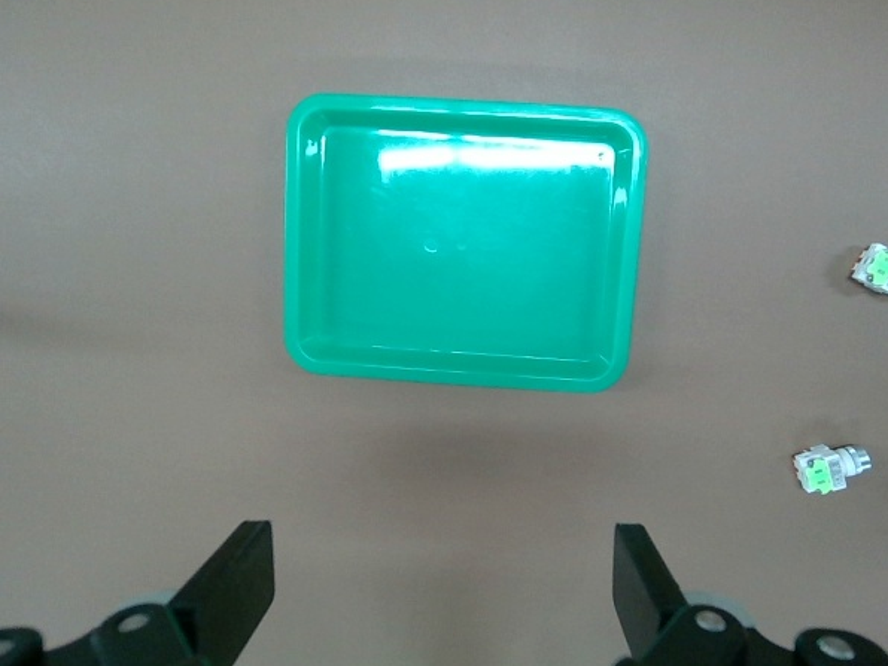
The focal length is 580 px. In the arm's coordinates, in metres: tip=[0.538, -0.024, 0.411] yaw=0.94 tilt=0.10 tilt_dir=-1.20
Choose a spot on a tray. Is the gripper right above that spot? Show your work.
Tray: pixel (462, 233)
Going straight down, the gripper lands at: (492, 309)
Gap right in the picture: about -0.028 m
Gap up in the picture: about 0.076 m
Picture right, in the arm's axes = (cos(yaw), sin(yaw)) = (cos(0.94), sin(0.94)) = (0.590, 0.808)
Picture up, in the arm's axes = (-sin(yaw), cos(yaw)) = (-0.808, 0.590)
Move = gap right * picture right + gap up * picture up = -0.028 * (0.590, 0.808) + 0.076 * (-0.808, 0.590) = (-0.078, 0.022) m
New position = tip + move = (0.538, -0.024) + (-0.078, 0.022) = (0.460, -0.002) m
Distance to move = sqrt((-0.078)^2 + 0.022^2) = 0.081 m
Lined up (within 0.02 m)? 0.081 >= 0.02, so no
